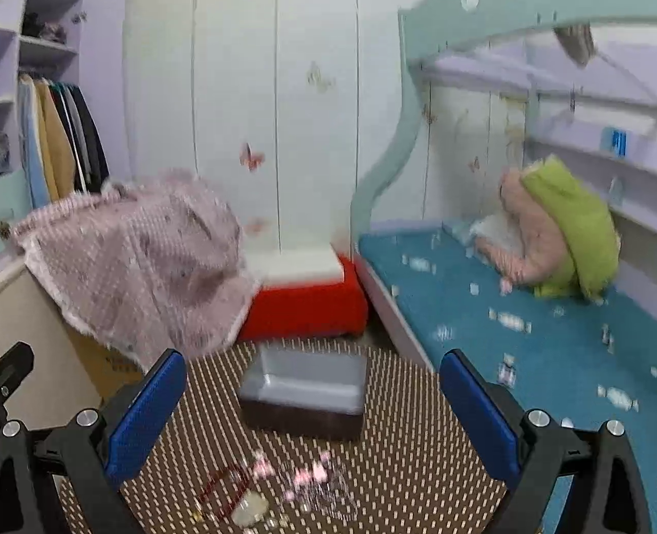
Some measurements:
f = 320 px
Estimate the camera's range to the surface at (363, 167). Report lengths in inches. About 61.0in from the camera.
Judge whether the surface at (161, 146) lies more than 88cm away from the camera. yes
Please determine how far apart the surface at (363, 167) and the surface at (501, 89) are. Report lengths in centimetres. About 100.1cm.
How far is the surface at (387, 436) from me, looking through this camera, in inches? It's about 13.5in away.
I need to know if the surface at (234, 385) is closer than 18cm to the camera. no
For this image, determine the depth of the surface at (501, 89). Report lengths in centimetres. The surface at (501, 89) sits about 143.1cm away.
